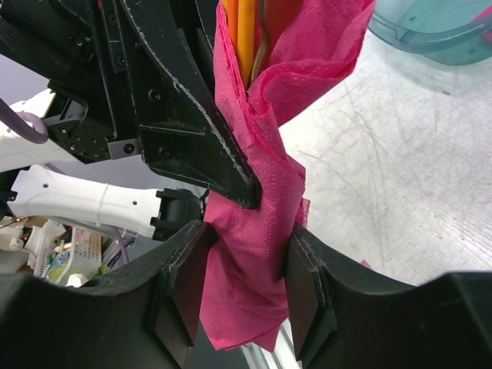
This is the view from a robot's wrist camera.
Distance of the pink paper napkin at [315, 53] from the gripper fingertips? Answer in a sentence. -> The pink paper napkin at [315, 53] is 8.3 cm away.
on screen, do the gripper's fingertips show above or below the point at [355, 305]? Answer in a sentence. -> The gripper's fingertips appear above the point at [355, 305] in the image.
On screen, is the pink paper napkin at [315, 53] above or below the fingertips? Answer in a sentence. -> In the shot, the pink paper napkin at [315, 53] is above the fingertips.
